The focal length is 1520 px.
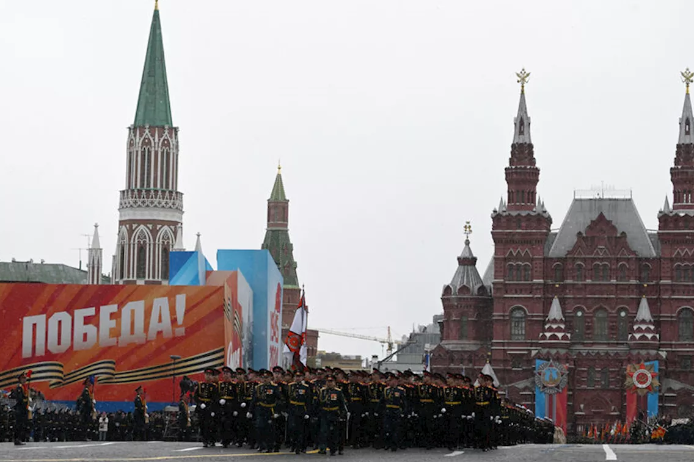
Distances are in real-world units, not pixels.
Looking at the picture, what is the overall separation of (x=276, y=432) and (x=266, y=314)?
47.3 meters

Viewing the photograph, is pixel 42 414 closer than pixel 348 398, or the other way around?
pixel 348 398

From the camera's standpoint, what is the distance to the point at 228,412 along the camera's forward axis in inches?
1218

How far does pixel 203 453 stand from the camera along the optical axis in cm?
2697

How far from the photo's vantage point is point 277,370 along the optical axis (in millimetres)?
29841

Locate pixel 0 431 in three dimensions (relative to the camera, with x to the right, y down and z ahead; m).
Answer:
(-9.45, 5.49, 41.39)

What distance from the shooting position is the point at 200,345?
60.7 m

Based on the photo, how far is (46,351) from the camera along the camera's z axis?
198ft

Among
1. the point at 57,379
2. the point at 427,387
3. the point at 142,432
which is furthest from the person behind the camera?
the point at 57,379

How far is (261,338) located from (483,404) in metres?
44.4

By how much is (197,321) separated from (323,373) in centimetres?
3287

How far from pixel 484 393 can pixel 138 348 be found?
30304mm

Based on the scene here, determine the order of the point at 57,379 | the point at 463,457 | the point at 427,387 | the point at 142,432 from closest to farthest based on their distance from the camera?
the point at 463,457 → the point at 427,387 → the point at 142,432 → the point at 57,379

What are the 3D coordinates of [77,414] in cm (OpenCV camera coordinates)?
(-820, 559, 4611)

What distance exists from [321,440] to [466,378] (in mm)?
6386

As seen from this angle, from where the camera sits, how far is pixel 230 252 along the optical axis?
7422cm

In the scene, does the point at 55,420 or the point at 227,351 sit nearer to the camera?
the point at 55,420

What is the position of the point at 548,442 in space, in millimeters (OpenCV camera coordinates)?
(8583, 9039, 64811)

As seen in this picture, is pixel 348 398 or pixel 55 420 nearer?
pixel 348 398

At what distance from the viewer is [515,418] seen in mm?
45889

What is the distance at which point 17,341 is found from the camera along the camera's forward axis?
6014cm

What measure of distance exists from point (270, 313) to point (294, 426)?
49.2m

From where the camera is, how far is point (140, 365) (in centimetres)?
6064
